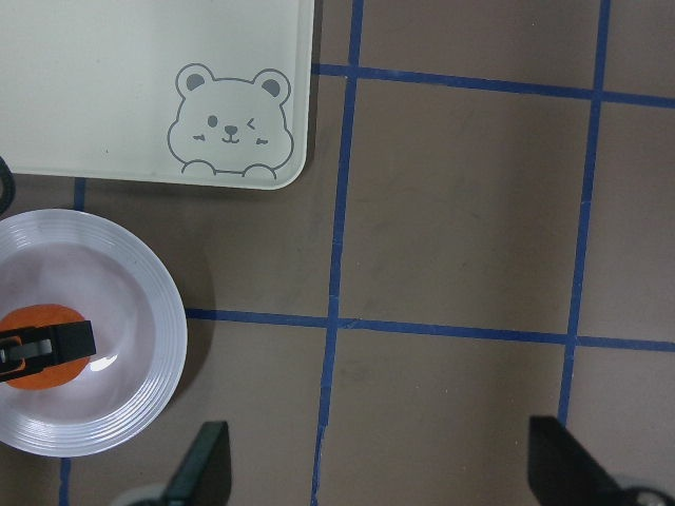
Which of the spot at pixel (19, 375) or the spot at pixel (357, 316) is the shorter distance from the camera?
the spot at pixel (19, 375)
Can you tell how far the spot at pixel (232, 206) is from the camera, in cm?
46.4 cm
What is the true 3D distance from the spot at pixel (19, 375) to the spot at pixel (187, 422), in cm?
19.3 cm
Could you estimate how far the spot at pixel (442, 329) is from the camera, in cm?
48.3 cm
